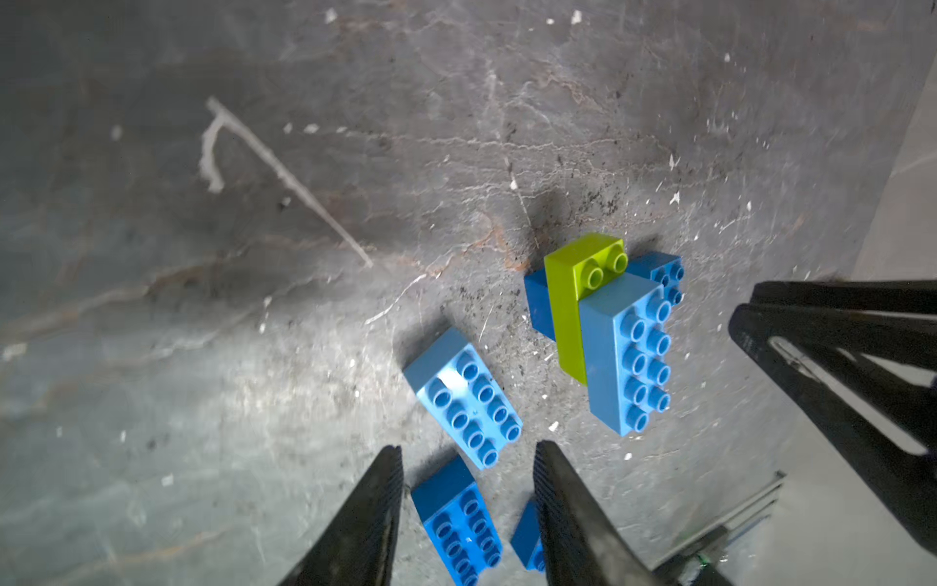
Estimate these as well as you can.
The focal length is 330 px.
Operator: Pick the item nearer the photo's right edge: the small blue brick at pixel (447,497) or the lime-green long lego brick at pixel (590,261)?
A: the small blue brick
B: the lime-green long lego brick
Robot: B
Operator: From the camera's view, would pushing the small blue brick at pixel (447,497) on its right side make it slide toward the lime-green long lego brick at pixel (590,261)?
A: yes
B: no
Robot: B
